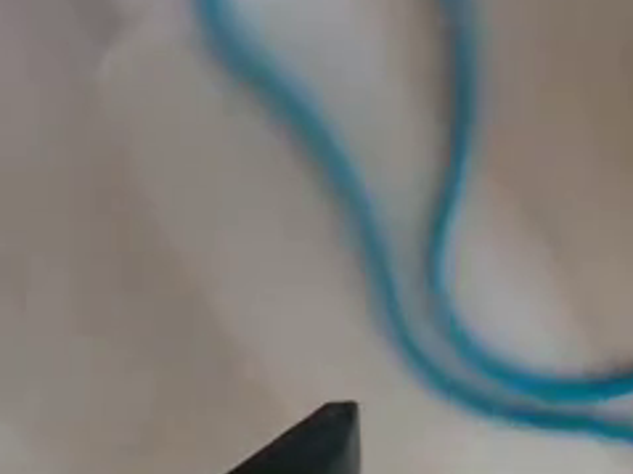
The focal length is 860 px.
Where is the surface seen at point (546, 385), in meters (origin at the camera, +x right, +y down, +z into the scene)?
(0.038, 0.024, 0.136)

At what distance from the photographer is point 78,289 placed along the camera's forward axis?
0.144 meters

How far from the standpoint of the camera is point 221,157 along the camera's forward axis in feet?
0.435

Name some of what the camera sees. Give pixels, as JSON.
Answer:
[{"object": "blurred blue band", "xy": [440, 263]}]

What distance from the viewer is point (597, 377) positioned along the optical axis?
0.134 metres

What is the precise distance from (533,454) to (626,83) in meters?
0.063

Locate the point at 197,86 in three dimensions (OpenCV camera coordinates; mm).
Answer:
(-16, -21, 130)

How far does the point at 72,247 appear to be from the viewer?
0.464 feet

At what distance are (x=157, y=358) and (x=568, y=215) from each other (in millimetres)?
70

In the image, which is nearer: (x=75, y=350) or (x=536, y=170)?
(x=536, y=170)

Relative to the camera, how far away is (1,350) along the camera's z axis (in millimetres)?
150

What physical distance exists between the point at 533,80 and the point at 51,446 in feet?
0.334

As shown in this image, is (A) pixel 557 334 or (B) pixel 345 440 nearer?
(B) pixel 345 440

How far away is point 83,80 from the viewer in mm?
132

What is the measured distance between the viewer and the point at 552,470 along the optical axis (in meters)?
0.141

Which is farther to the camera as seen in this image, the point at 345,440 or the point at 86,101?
the point at 86,101

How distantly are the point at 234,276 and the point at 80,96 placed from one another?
34mm

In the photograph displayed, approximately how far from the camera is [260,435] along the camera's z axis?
0.148 m
